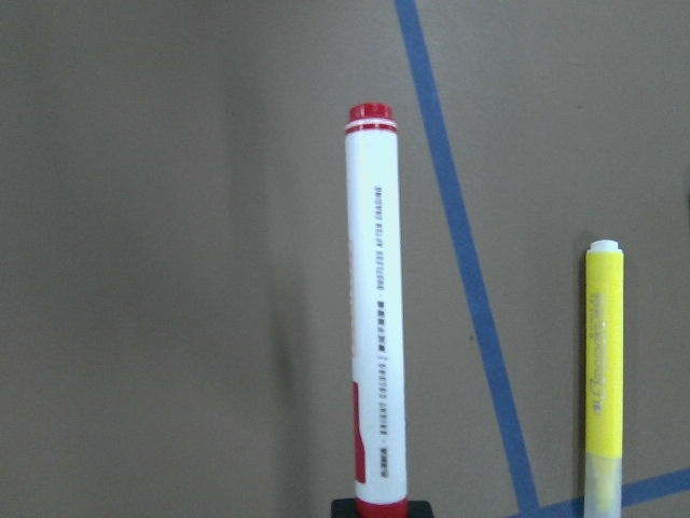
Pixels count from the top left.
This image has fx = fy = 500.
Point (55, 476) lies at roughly 21 cm from the camera.
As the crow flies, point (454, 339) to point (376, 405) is 11 cm.
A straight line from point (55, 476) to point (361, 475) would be 16 cm long.
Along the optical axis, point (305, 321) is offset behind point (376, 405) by 10 cm.
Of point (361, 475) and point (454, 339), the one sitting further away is point (454, 339).
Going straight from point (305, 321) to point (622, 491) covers 17 cm.
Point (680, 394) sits 24 cm from the camera.
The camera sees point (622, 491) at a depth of 23 cm.
